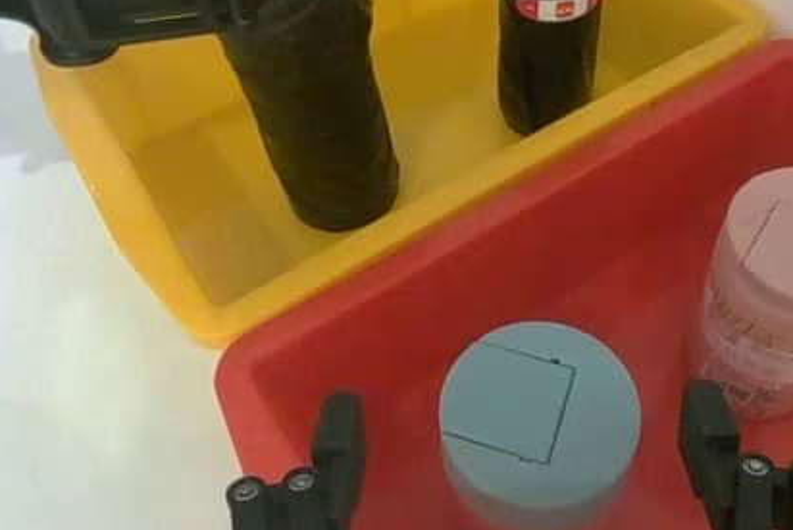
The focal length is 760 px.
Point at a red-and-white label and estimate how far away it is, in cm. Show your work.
Location: (534, 8)
Edge pixels: (519, 12), (599, 2)
Apparent size = √((599 - 519)² + (12 - 2)²) = 81 px
Physical size ≈ 3.2 cm
Depth = focal length × physical size / apparent size = 760 × 3.2 / 81 = 30.0 cm
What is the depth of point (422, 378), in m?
0.270
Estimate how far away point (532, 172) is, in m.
0.248
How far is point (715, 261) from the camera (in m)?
0.228
